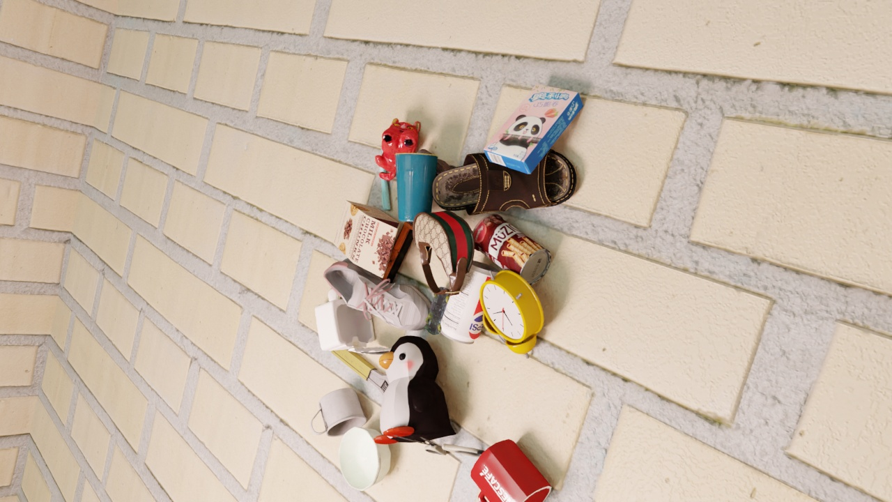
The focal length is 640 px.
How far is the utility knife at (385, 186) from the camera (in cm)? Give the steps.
Edge pixels: (384, 169), (386, 210)
Actual size across the view ≈ 8.5 cm
Size in the image = sqrt((386 - 384)^2 + (210 - 169)^2) = 41 px
Distance from the camera = focal length * actual size / size in the image = 640 * 8.5 / 41 = 132.7 cm
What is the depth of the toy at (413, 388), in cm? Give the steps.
Edge pixels: (417, 336), (417, 442)
Actual size across the view ≈ 19.0 cm
Size in the image = 442 - 336 = 106 px
Distance from the camera = focal length * actual size / size in the image = 640 * 19.0 / 106 = 114.7 cm
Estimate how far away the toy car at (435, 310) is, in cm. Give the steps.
Edge pixels: (441, 292), (431, 334)
Actual size across the view ≈ 8.0 cm
Size in the image = sqrt((441 - 431)^2 + (334 - 292)^2) = 43 px
Distance from the camera = focal length * actual size / size in the image = 640 * 8.0 / 43 = 119.1 cm
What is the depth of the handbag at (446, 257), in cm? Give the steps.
Edge pixels: (443, 210), (443, 293)
Actual size across the view ≈ 14.1 cm
Size in the image = 293 - 210 = 83 px
Distance from the camera = focal length * actual size / size in the image = 640 * 14.1 / 83 = 108.7 cm
